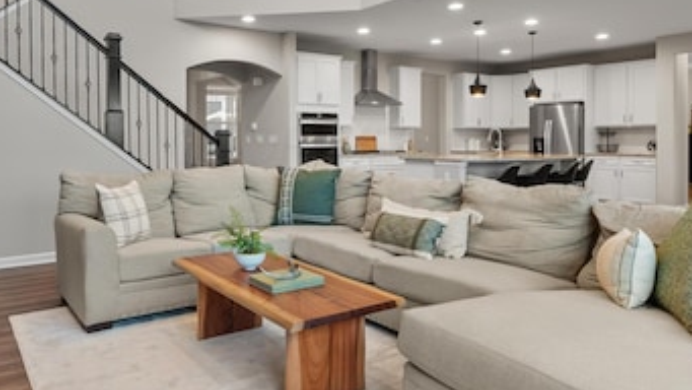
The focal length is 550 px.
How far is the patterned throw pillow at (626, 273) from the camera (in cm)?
218.4
